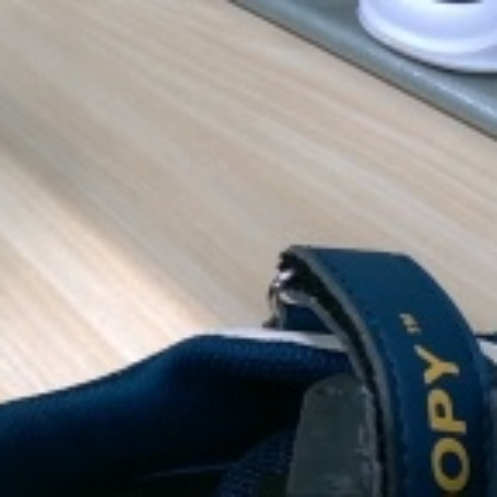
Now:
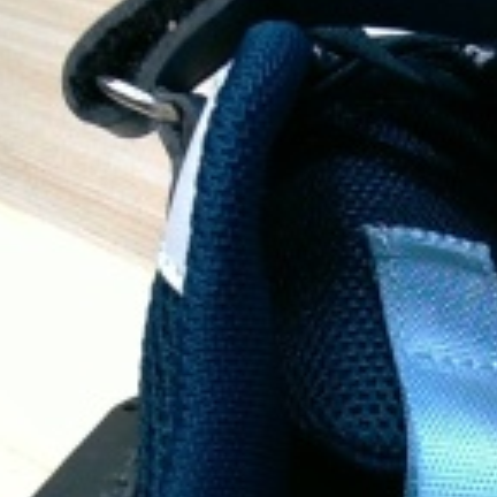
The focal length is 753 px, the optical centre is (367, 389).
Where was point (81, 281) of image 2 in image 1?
hidden
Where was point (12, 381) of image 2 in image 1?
out of view
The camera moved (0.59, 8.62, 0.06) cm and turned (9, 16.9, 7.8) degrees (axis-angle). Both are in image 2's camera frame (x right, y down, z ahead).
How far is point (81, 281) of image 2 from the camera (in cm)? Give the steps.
Same point in image 1: hidden, so can't triangulate
Estimated depth ≈ 19.4 cm
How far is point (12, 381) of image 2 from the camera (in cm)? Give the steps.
Same point in image 1: out of view, so can't triangulate
Estimated depth ≈ 17.7 cm
